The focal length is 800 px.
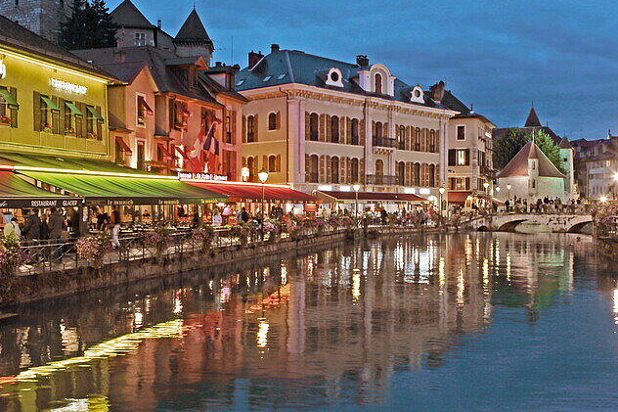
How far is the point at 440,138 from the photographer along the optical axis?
2996 inches

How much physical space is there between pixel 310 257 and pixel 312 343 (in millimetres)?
24913

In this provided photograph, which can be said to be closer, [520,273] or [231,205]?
[520,273]

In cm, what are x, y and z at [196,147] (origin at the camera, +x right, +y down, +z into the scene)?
(-683, -356, 4886)

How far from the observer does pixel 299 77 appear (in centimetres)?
6379

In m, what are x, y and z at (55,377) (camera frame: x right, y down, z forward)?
(-4.17, 2.82, 13.35)

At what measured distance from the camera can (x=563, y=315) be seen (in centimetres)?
2157

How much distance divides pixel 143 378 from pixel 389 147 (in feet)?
188

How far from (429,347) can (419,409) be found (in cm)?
500

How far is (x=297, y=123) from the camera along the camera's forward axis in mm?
61973

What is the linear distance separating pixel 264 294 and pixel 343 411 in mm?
14213

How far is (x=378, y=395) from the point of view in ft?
40.3

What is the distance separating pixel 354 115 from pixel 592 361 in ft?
173

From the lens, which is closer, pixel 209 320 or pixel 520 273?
pixel 209 320

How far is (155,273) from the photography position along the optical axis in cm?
2877

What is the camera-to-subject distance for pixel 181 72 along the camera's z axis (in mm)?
48718

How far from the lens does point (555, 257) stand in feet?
147

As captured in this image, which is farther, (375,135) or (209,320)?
(375,135)

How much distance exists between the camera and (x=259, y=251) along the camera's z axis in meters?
39.9

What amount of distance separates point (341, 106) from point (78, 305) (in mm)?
46549

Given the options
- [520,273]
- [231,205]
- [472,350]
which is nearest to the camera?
[472,350]

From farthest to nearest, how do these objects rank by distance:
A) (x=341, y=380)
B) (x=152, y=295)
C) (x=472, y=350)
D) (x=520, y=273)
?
(x=520, y=273) > (x=152, y=295) > (x=472, y=350) > (x=341, y=380)

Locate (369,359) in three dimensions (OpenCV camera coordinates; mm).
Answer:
(1143, 2910, 15118)
